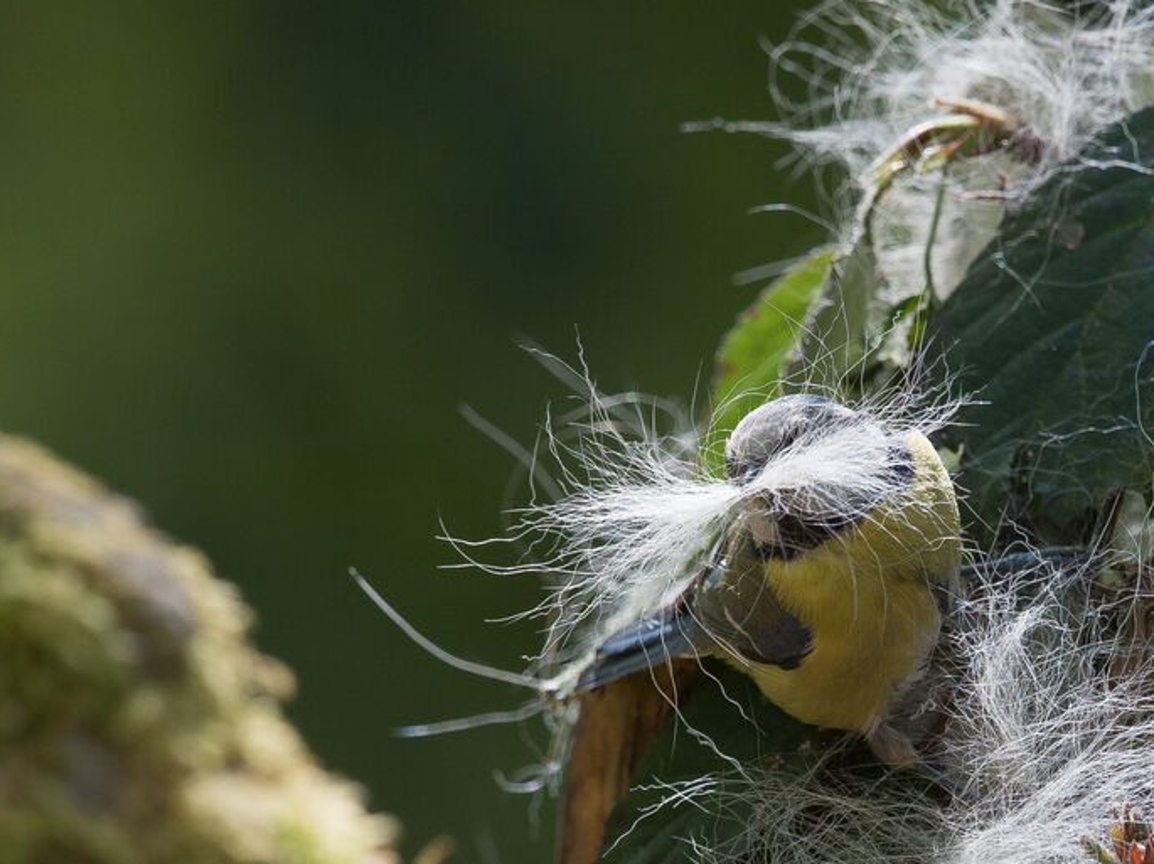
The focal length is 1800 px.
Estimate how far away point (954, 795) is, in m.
0.310
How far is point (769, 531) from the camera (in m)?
0.295
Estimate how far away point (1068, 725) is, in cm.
30.8
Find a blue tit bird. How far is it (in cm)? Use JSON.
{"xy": [814, 571], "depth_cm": 29.3}
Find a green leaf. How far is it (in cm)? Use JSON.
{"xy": [1119, 300], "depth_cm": 32.1}
